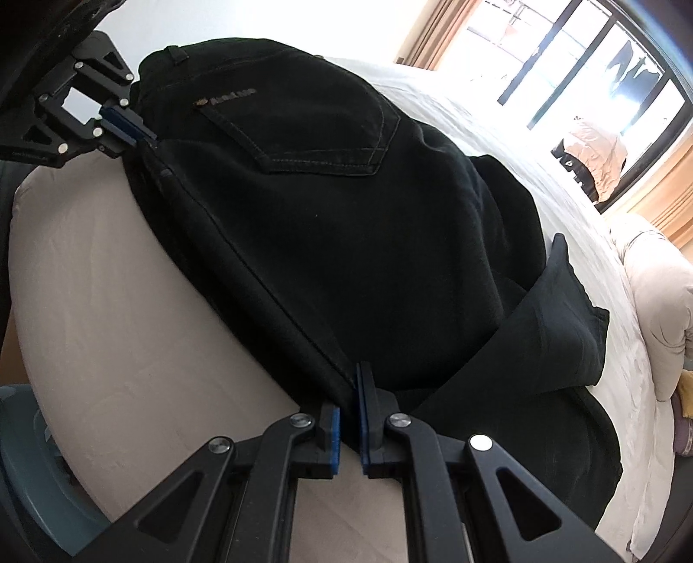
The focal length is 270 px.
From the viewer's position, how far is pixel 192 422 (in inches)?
3.52

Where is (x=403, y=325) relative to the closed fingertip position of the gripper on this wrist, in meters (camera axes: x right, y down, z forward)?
(0.028, -0.023, 0.006)

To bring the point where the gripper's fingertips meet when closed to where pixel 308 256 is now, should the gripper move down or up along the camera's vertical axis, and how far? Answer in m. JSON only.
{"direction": "up", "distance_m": 0.058}

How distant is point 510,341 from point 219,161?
201 millimetres

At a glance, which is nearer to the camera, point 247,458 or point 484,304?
point 247,458

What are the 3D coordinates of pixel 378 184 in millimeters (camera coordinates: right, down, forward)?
(20, -70, 152)

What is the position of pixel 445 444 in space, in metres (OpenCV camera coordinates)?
(0.031, 0.045, 0.070)

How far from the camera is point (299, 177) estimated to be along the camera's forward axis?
5.38 inches

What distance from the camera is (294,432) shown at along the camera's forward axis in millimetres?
73

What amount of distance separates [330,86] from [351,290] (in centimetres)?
14.9

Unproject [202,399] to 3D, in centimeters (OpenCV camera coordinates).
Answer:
(-6.0, 4.2, 9.5)

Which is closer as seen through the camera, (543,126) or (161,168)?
(161,168)

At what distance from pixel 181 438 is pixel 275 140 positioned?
164mm

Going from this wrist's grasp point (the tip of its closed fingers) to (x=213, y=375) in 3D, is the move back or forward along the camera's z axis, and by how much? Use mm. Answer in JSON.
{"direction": "back", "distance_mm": 27}

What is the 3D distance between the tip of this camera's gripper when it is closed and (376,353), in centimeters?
1.7

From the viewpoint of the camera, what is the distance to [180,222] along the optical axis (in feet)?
0.36

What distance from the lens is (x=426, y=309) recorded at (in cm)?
13.9

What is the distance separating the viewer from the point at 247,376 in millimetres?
108

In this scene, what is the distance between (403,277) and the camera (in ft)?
0.46

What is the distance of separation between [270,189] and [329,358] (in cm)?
9.1

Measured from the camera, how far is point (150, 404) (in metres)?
0.09

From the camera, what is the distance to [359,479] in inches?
4.19

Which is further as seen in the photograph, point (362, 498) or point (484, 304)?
point (484, 304)

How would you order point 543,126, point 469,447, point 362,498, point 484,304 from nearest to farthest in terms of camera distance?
1. point 469,447
2. point 362,498
3. point 484,304
4. point 543,126

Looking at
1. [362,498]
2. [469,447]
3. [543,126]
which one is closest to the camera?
[469,447]

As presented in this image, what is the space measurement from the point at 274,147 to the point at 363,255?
8.4cm

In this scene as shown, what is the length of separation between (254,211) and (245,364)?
0.244ft
